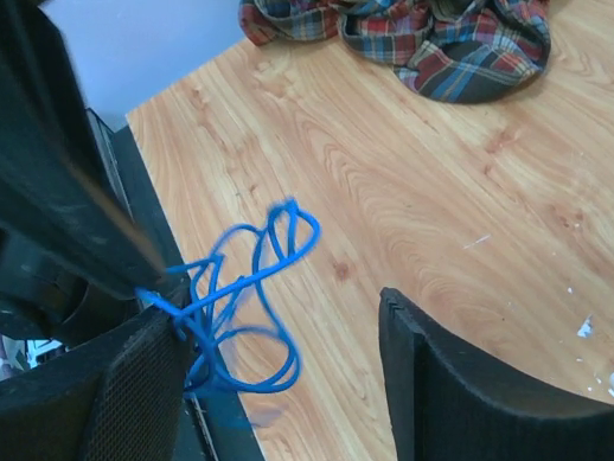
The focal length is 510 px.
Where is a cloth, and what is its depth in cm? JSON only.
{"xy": [436, 12], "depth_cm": 46.2}
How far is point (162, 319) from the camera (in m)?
0.12
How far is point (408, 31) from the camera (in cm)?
47.3
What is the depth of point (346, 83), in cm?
51.1
